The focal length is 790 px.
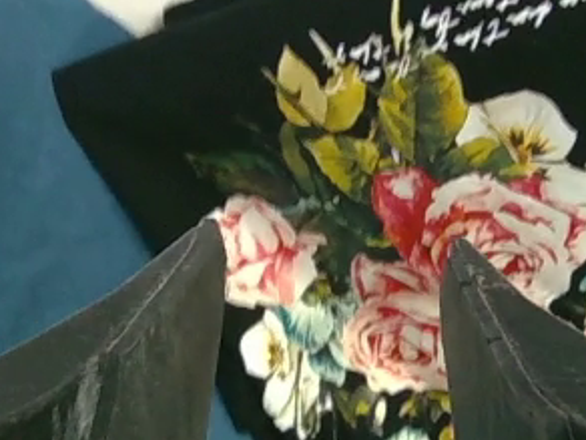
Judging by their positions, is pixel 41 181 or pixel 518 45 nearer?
pixel 518 45

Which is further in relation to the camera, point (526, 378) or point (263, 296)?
point (263, 296)

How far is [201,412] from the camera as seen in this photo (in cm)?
13.4

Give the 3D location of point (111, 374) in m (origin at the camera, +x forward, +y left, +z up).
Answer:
(0.088, 0.019, -0.016)

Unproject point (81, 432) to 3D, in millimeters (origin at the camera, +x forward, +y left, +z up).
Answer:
(79, 20, -20)

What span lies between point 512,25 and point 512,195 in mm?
65

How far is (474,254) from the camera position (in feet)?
0.434

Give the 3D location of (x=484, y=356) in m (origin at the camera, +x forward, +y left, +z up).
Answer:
(0.092, -0.022, -0.016)

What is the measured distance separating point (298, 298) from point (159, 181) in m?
0.077

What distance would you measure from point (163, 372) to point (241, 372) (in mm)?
214

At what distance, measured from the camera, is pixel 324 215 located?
0.324m

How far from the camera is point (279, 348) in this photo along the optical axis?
1.079ft

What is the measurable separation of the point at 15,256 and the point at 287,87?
0.372 ft

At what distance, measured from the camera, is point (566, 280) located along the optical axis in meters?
0.300

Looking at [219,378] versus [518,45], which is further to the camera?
[219,378]

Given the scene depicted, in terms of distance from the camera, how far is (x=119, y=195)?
0.324 metres

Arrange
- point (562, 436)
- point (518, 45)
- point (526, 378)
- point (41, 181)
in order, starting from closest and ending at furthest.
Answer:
1. point (562, 436)
2. point (526, 378)
3. point (518, 45)
4. point (41, 181)

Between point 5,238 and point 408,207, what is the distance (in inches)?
5.78

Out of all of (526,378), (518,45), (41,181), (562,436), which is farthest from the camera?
(41,181)

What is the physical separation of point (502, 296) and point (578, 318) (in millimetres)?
220

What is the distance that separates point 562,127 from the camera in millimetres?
265

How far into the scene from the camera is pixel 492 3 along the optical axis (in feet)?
0.830

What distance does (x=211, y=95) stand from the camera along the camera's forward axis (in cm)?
30.3
